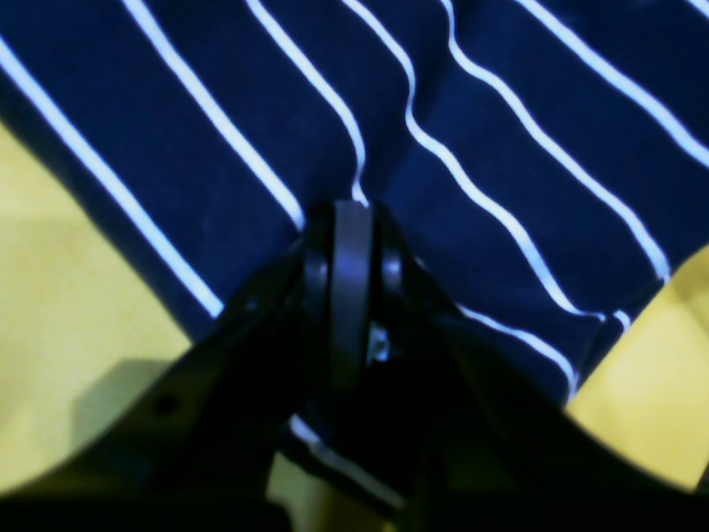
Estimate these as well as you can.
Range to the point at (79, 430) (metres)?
About 0.100 m.

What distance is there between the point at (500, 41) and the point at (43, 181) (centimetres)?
My estimate is 14.5 cm.

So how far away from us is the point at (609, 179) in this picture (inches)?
That's 5.8 in.

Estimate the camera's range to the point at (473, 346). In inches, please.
The depth is 2.9 in.

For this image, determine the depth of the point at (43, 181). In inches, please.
Approximately 4.1 in.

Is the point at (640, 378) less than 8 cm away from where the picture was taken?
No

